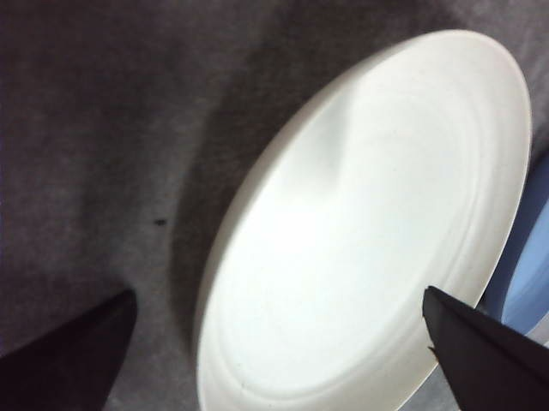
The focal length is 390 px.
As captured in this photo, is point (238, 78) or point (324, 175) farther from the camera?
point (324, 175)

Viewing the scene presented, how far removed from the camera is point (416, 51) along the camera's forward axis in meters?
0.135

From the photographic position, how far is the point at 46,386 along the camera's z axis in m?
0.083

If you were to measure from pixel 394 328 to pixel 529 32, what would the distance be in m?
0.183

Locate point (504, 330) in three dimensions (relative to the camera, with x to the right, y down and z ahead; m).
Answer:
(0.052, 0.029, 0.091)

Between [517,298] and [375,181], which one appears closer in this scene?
[375,181]

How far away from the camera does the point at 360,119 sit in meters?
0.144

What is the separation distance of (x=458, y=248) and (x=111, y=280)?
0.196 metres

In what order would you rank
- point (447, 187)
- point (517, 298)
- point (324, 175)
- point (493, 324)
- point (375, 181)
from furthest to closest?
1. point (517, 298)
2. point (447, 187)
3. point (375, 181)
4. point (324, 175)
5. point (493, 324)

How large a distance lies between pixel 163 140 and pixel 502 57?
135mm

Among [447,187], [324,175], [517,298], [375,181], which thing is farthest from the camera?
[517,298]

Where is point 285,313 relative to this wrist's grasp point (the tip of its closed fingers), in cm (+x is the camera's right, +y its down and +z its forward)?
(0.1, 1.6, 4.2)

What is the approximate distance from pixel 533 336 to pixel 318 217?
47.7 centimetres

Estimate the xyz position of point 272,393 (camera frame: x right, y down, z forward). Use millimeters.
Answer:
(-4, 86, 179)

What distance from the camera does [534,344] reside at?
0.278 feet

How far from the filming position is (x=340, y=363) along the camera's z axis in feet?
0.684

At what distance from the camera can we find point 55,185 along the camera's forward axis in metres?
0.100

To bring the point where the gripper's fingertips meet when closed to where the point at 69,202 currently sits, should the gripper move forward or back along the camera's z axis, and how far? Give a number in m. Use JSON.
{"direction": "back", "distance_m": 0.019}

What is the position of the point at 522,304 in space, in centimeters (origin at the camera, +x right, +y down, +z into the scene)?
(22.2, 9.1, 35.9)

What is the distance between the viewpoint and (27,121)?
0.302 ft

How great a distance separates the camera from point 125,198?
112 millimetres

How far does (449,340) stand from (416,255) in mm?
116

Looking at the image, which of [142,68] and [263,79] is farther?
[263,79]

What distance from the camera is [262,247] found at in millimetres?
142

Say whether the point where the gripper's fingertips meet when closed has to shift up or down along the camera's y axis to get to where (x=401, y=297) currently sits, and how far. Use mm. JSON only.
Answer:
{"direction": "down", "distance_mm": 23}

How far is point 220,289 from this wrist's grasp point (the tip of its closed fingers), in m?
0.024

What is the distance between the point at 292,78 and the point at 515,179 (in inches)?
6.23
